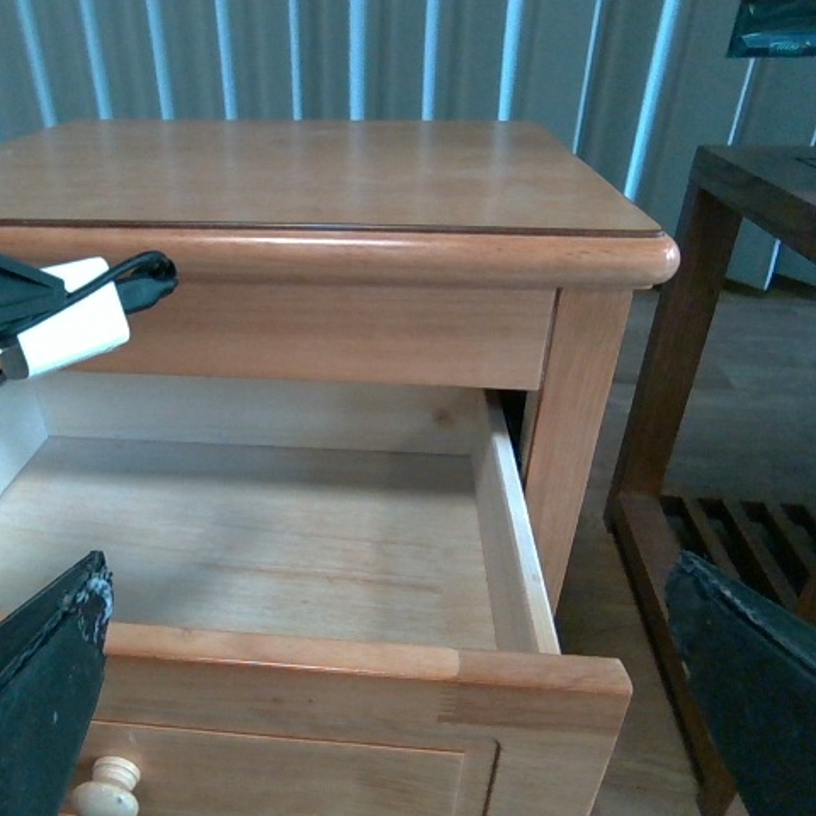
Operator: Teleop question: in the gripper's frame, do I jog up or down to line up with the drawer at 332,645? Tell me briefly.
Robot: It's down in the gripper's frame.
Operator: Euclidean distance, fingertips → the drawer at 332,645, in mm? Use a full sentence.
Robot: The separation between the fingertips and the drawer at 332,645 measures 145 millimeters.
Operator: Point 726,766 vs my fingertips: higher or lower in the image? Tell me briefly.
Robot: Point 726,766 is lower in the image.
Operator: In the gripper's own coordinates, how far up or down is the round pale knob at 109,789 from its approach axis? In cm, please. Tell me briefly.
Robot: Move 17.8 centimeters down.
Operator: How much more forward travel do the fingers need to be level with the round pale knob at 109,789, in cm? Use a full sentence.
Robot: Projected onto the approach axis, the distance from the fingertips to the round pale knob at 109,789 comes to 7.2 centimeters.
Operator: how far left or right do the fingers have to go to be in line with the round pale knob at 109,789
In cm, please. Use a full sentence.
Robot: The off-center distance of the round pale knob at 109,789 from the gripper centerline is 8.7 centimeters left.
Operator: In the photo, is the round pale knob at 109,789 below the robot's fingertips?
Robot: Yes.
